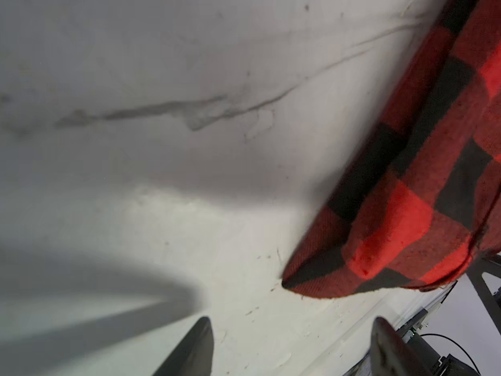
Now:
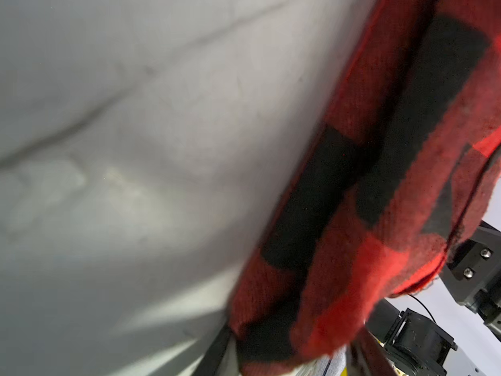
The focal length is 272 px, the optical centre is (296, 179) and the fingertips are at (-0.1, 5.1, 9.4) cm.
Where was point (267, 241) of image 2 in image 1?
[334, 195]
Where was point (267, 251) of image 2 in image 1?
[333, 202]
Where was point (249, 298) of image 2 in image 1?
[316, 236]
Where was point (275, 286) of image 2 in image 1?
[334, 229]
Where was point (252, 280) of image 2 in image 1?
[320, 222]
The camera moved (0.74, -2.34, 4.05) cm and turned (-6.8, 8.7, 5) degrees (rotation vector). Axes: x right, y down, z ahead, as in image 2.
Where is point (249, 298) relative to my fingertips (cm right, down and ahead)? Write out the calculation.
Same point in image 1: (316, 236)
Lens distortion: small
With the camera's turn undone = (316, 236) rotated by (6.8, -8.7, -5) degrees = (278, 203)
Parallax in y = 203 - 298 = -95 px
Pixels from centre = 203 - 179 = 24 px
Depth = (focal length * move down - pixels from centre * move ahead) / parallax = (272 * (-2.34) - 24 * 4.05) / (-95) = (-636.48 - 97.2) / (-95) = -733.68 / (-95) = 7.7 cm
Right of the camera ≈ -1.3 cm
Down from the camera ≈ 3.2 cm
From the fingertips = (right, down, depth) - fingertips = (-1.3, 3.2, 7.7) - (-0.1, 5.1, 9.4) = (-1.2, -1.9, -1.7) cm
Between the fingers? no
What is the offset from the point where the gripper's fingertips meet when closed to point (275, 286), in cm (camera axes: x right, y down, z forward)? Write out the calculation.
Same point in image 1: (334, 229)
Lens distortion: small
With the camera's turn undone = (334, 229) rotated by (6.8, -8.7, -5) degrees = (295, 194)
Parallax in y = 194 - 286 = -92 px
Pixels from centre = 194 - 179 = 15 px
Depth = (focal length * move down - pixels from centre * move ahead) / parallax = (272 * (-2.34) - 15 * 4.05) / (-92) = (-636.48 - 60.75) / (-92) = -697.23 / (-92) = 7.6 cm
Right of the camera ≈ -0.6 cm
Down from the camera ≈ 2.8 cm
From the fingertips = (right, down, depth) - fingertips = (-0.6, 2.8, 7.6) - (-0.1, 5.1, 9.4) = (-0.5, -2.3, -1.8) cm
Between the fingers? no
